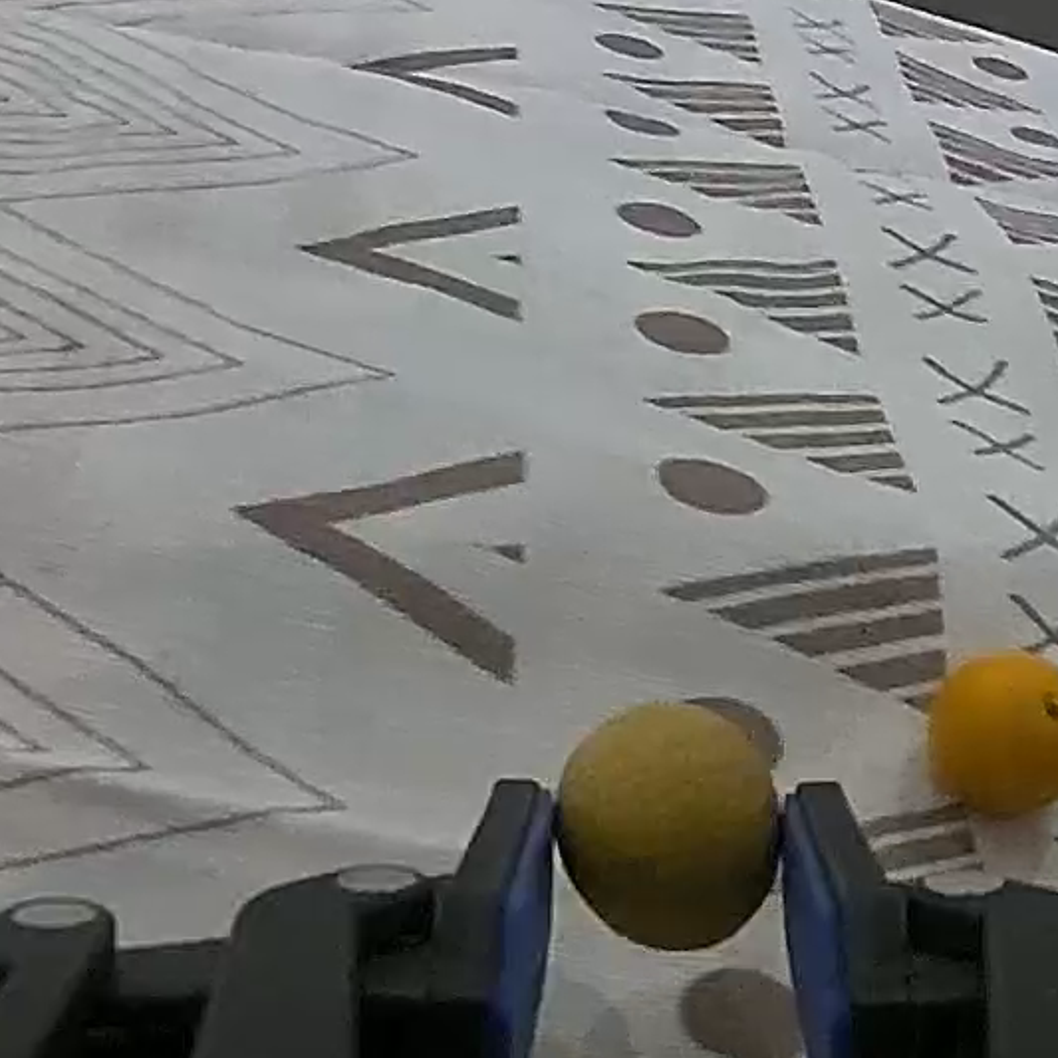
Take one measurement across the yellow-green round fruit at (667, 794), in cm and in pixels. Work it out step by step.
Physical size ≈ 2.5 cm
Edge pixels: (667, 703), (667, 951)
Size in the image = 951 − 703 = 248 px
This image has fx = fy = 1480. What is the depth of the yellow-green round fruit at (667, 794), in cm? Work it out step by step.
Distance from the camera = focal length × physical size ÷ size in the image = 1480 × 2.5 ÷ 248 = 14.9 cm
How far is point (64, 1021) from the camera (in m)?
0.080
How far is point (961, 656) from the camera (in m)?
0.242
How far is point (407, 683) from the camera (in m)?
0.205
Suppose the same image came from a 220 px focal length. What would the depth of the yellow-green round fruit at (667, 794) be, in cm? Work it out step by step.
Distance from the camera = focal length × physical size ÷ size in the image = 220 × 2.5 ÷ 248 = 2.2 cm
